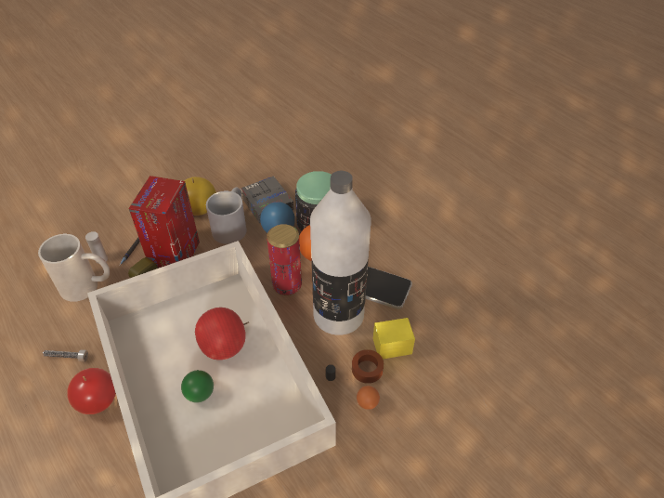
- Distance of the point at [370, 187] from the lens in cm? A rough figure will do. Answer in JSON.
- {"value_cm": 125}
- Distance of the point at [252, 82] from the lens in cm? A rough figure will do. Answer in JSON.
- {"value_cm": 151}
- Distance of the mug at [229, 223] from the lens in cm? A rough figure will do. Answer in JSON.
- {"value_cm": 110}
- Distance of the point at [551, 266] from the lens in cm? A rough figure will do. Answer in JSON.
- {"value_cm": 111}
- Distance of the ball at [197, 386] from the lens in cm? A rough figure will do. Answer in JSON.
- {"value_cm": 88}
